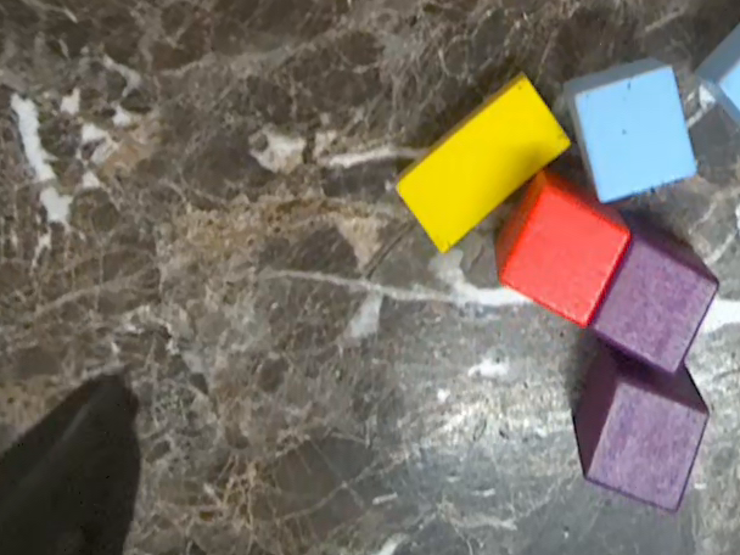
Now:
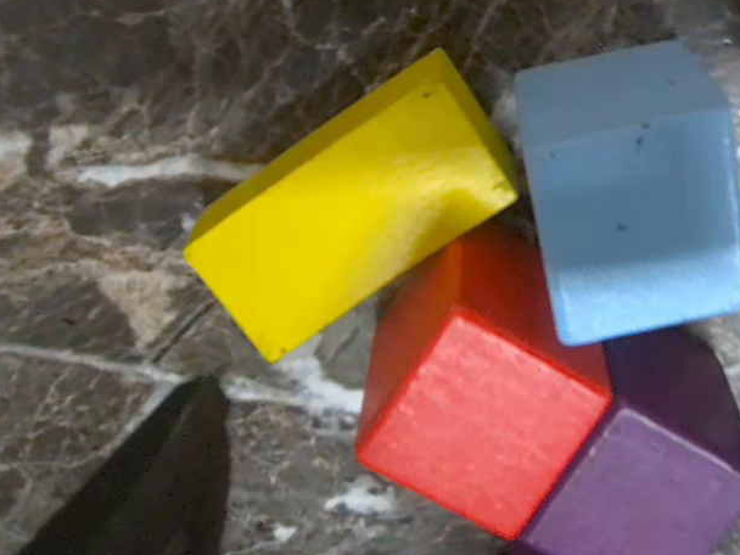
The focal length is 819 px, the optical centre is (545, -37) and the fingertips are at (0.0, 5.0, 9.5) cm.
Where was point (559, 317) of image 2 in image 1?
[598, 193]
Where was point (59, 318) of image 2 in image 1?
[315, 251]
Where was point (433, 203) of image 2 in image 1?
[527, 149]
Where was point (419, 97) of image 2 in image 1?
[516, 90]
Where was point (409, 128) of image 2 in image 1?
[510, 108]
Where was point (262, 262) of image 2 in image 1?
[437, 189]
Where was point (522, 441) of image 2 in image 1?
[584, 266]
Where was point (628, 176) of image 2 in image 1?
[626, 104]
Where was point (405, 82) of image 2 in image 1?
[506, 88]
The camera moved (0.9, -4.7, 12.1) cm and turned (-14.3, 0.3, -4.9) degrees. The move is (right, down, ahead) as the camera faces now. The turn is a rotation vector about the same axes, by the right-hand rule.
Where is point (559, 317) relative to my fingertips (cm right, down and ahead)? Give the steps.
In image 1: (598, 193)
Lens distortion: small
Without the rotation = (598, 193) rotated by (14.3, -0.3, 4.9) degrees = (581, -14)
Parallax in y = -14 − 317 = -331 px
Pixels from centre = -14 − (-37) = 23 px
Depth = (focal length × move down − pixels from centre × move ahead) ÷ parallax = (819 × (-4.7) − 23 × 12.1) ÷ (-331) = (-3849.3 − 278.3) ÷ (-331) = -4127.6 ÷ (-331) = 12.5 cm
Right of the camera ≈ 0.2 cm
Down from the camera ≈ 5.1 cm
From the fingertips = (right, down, depth) − fingertips = (0.2, 5.1, 12.5) − (0.0, 5.0, 9.5) = (0.2, 0.1, 3.0) cm
If I closed now, would that point be between the fingertips? no
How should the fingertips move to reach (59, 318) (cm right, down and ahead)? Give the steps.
In image 1: (315, 251)
Lens distortion: small
Without the rotation = (315, 251) rotated by (14.3, -0.3, 4.9) degrees = (308, 17)
Parallax in y = 17 − 318 = -301 px
Pixels from centre = 17 − (-37) = 54 px
Depth = (focal length × move down − pixels from centre × move ahead) ÷ parallax = (819 × (-4.7) − 54 × 12.1) ÷ (-301) = (-3849.3 − 653.4) ÷ (-301) = -4502.7 ÷ (-301) = 15.0 cm
Right of the camera ≈ -8.9 cm
Down from the camera ≈ 6.1 cm
From the fingertips = (right, down, depth) − fingertips = (-8.9, 6.1, 15.0) − (0.0, 5.0, 9.5) = (-8.9, 1.1, 5.5) cm
If I closed now, would that point be between the fingertips? no
